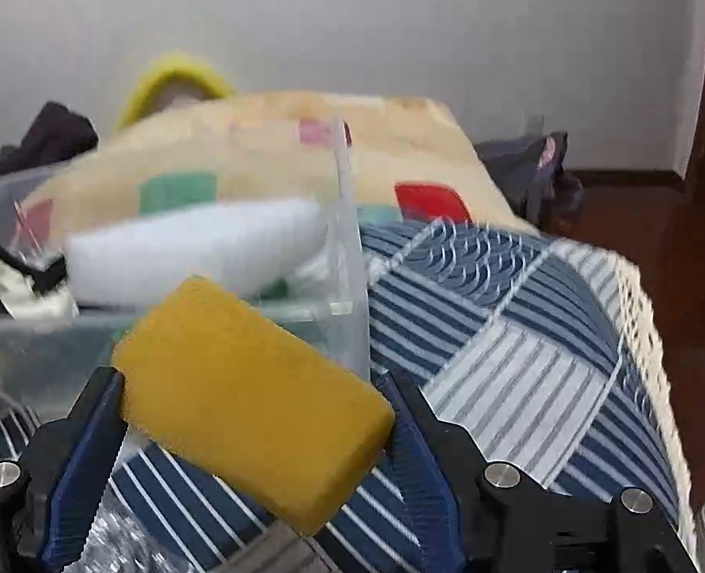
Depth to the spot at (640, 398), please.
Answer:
217 mm.
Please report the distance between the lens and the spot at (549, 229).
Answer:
1587 mm.
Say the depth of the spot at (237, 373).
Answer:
103 mm.
